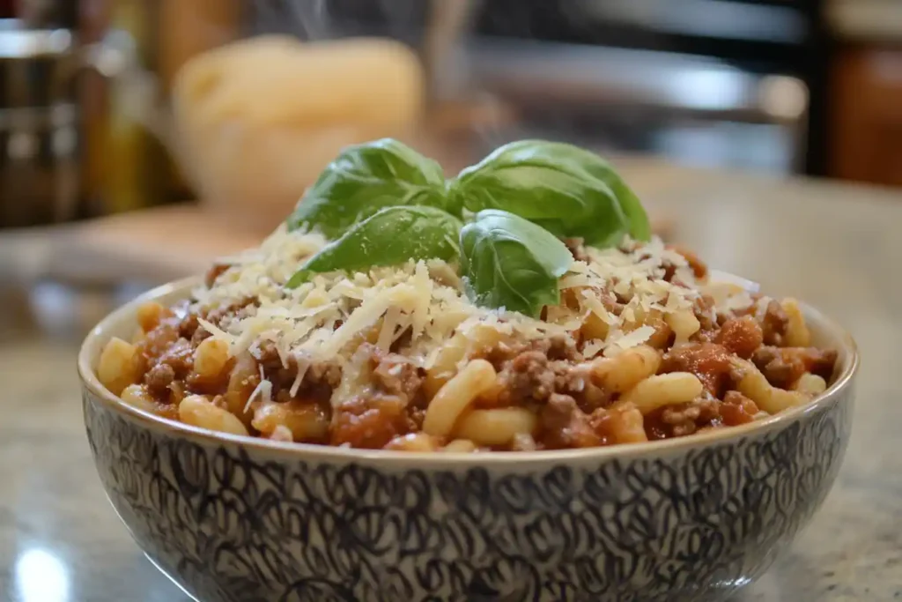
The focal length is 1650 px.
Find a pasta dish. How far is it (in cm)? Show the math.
Position in the image: (465, 320)
Edge pixels: (103, 352), (801, 320)
Size in pixels = √((801 - 103)² + (352 - 320)²) = 699 px
Physical size ≈ 14.4 cm
Distance = focal length · physical size / size in pixels = 1650 · 14.4 / 699 = 34.0 cm
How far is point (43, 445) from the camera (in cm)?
44.5
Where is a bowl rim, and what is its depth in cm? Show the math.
Position in the image: (456, 457)
Edge pixels: (83, 386), (830, 403)
Size in pixels = √((830 - 83)² + (403 - 386)²) = 747 px
Physical size ≈ 13.5 cm
Distance = focal length · physical size / size in pixels = 1650 · 13.5 / 747 = 29.8 cm
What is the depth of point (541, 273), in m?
0.326
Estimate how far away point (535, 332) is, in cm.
32.6
